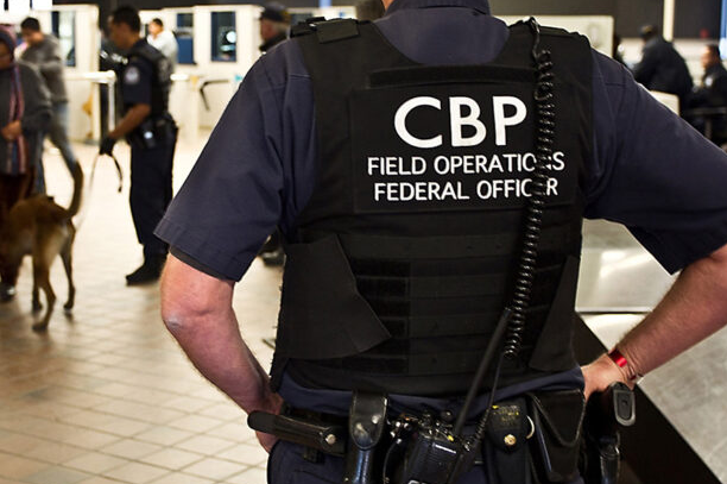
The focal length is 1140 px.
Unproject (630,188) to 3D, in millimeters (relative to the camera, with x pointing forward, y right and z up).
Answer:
(1625, 376, 76)

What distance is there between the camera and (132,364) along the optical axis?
5507 mm

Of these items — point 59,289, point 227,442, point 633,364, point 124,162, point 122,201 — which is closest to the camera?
point 633,364

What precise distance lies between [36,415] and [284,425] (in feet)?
11.3

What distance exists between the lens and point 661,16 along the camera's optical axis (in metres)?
22.7

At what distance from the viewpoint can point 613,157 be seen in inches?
63.2

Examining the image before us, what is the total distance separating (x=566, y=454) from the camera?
1.57m

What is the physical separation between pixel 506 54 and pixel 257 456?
3020 millimetres

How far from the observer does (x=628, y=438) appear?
9.32ft

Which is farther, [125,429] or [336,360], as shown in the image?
[125,429]

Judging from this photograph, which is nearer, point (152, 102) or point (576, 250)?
point (576, 250)

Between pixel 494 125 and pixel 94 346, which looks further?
pixel 94 346

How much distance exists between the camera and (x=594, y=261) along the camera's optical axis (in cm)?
460

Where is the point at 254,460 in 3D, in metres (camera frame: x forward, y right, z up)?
(4.25, -0.41, -0.81)

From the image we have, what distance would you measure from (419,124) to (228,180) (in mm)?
261

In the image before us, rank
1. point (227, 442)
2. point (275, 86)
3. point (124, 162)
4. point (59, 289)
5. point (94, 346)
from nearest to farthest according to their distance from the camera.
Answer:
1. point (275, 86)
2. point (227, 442)
3. point (94, 346)
4. point (59, 289)
5. point (124, 162)

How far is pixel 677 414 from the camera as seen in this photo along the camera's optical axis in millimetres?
2596

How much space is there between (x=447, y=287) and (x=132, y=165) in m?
6.03

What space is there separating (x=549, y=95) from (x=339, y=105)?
0.28 metres

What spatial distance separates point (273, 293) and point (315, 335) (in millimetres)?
5624

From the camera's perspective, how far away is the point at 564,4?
23.5m

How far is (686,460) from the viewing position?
242 cm

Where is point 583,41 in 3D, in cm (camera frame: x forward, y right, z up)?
(159, 31, 28)
